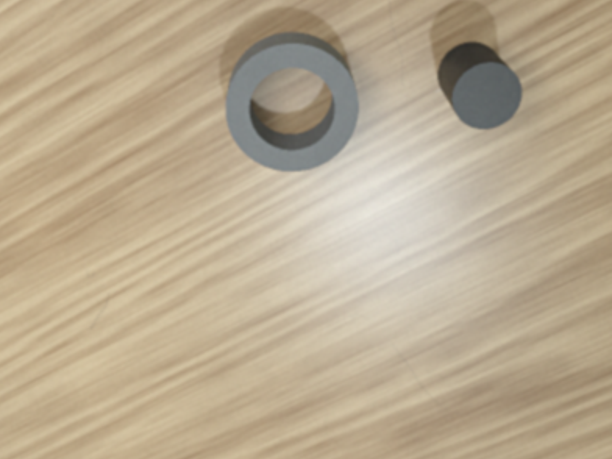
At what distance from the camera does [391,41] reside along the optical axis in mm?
332

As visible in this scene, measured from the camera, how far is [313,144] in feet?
1.08

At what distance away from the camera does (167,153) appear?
34.8 centimetres

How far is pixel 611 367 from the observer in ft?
1.31

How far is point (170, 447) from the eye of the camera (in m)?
0.41

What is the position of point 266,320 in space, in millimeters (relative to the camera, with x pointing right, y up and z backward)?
(-18, -40, -384)

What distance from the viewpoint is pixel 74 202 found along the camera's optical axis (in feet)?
1.17

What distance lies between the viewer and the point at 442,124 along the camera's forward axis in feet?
1.14

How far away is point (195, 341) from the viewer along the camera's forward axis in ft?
1.27

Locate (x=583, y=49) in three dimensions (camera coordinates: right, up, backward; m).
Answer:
(0.105, 0.069, -0.336)
